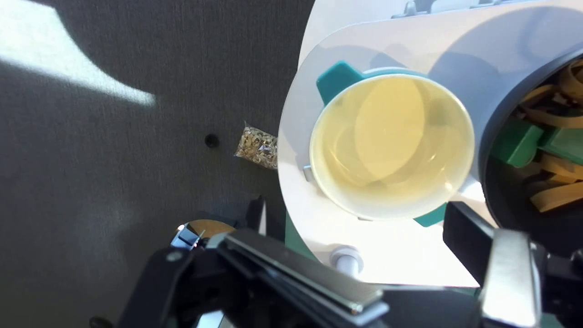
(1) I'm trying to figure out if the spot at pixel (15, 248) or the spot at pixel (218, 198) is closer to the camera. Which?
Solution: In this photo, of the spot at pixel (15, 248) and the spot at pixel (218, 198), the one closer to the camera is the spot at pixel (218, 198).
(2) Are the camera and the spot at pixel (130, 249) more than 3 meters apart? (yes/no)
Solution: no
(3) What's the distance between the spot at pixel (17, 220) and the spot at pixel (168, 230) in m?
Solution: The estimated distance from the spot at pixel (168, 230) to the spot at pixel (17, 220) is 1.03 meters.
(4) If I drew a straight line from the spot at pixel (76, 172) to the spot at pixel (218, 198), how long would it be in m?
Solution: The spot at pixel (76, 172) and the spot at pixel (218, 198) are 0.85 meters apart.
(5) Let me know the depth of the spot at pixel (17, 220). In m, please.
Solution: The camera's distance to the spot at pixel (17, 220) comes out to 2.11 meters.
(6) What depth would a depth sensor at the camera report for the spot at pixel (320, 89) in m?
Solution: Looking through the camera, the spot at pixel (320, 89) is about 0.25 meters away.
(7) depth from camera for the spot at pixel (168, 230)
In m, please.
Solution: The spot at pixel (168, 230) sits 1.94 meters from the camera.
